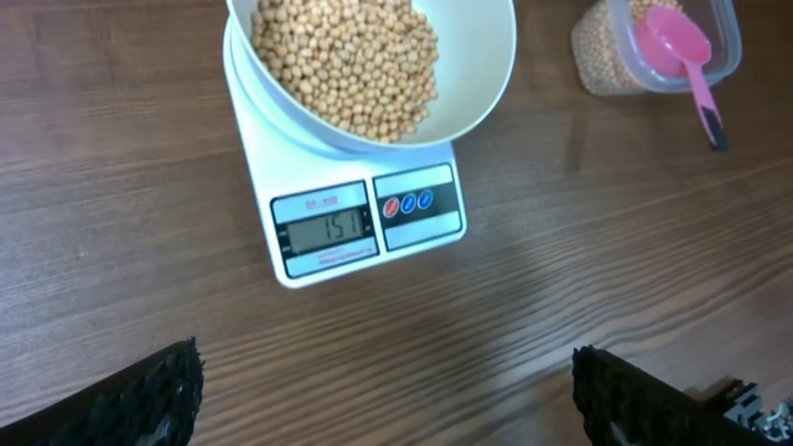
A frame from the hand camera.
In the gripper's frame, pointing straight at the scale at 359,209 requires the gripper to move down.
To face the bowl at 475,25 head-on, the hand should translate 5 cm right and 7 cm up.
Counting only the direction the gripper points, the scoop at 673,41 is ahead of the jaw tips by 34 cm.
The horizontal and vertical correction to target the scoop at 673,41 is 25 cm right and 6 cm up.
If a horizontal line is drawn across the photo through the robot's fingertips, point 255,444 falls below it.
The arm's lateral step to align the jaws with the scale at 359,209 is 3 cm left.
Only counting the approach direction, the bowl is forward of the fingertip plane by 23 cm.
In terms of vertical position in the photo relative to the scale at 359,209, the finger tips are further down.
